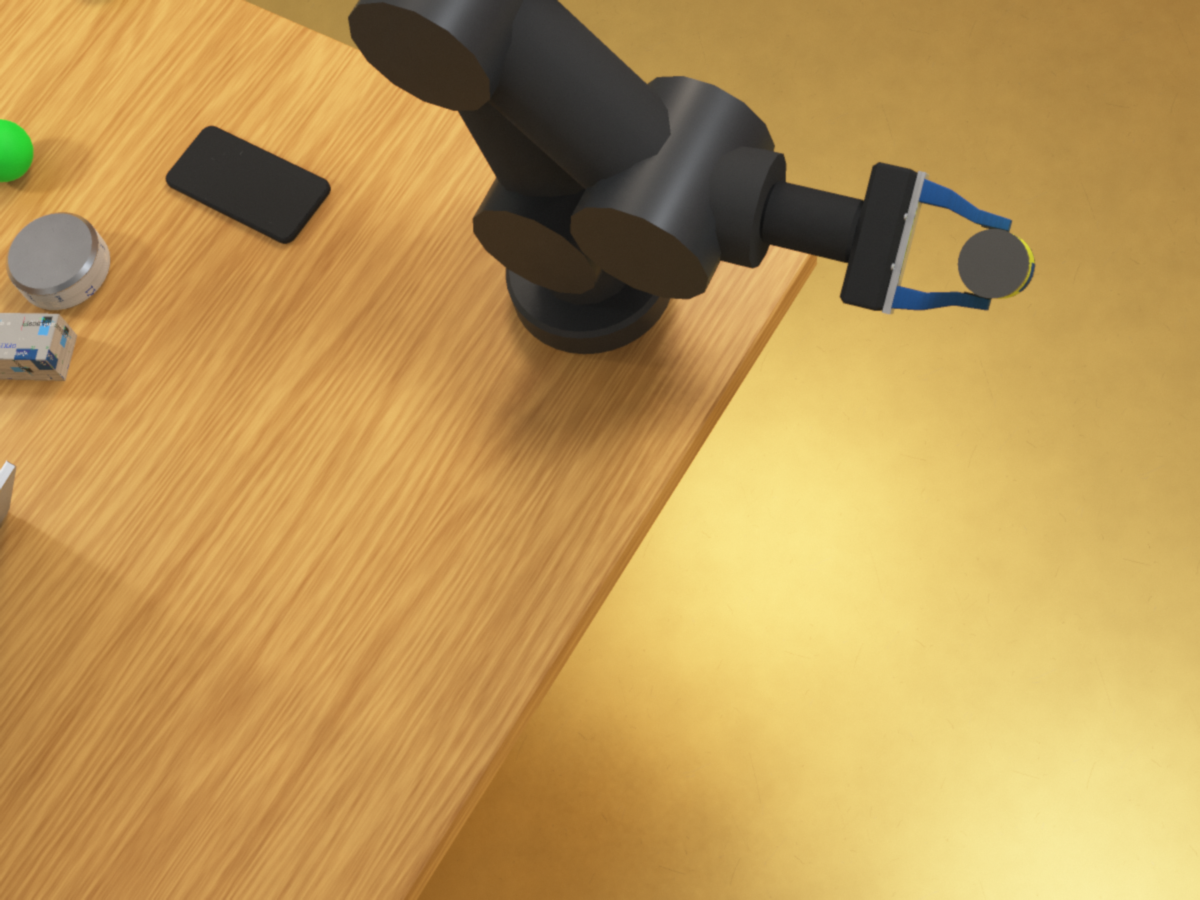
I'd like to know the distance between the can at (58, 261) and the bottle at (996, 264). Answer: roughly 2.7 ft
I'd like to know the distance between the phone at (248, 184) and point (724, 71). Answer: roughly 3.6 ft
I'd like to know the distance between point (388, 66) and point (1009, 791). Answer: roughly 4.0 ft
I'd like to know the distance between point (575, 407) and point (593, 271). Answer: roughly 0.5 ft
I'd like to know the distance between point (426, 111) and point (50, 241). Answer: roughly 1.2 ft
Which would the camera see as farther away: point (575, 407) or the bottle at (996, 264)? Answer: point (575, 407)
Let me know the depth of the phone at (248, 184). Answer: roughly 5.1 ft
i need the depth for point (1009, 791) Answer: roughly 6.6 ft
